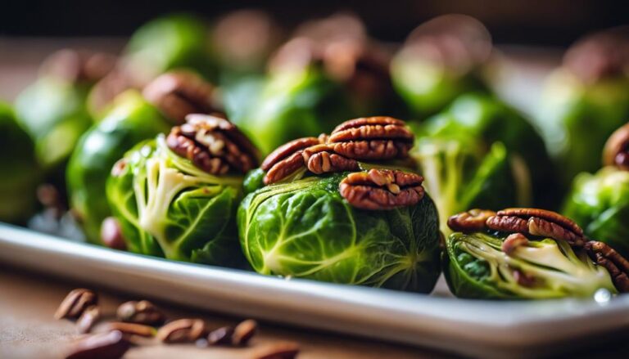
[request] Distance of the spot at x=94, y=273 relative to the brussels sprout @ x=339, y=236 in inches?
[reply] 2 inches
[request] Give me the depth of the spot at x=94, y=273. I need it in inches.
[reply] 9 inches
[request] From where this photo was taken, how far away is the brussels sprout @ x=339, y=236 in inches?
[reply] 8 inches
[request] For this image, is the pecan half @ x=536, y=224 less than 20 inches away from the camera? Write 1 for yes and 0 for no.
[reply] 1
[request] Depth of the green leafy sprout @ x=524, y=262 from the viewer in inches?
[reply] 8 inches
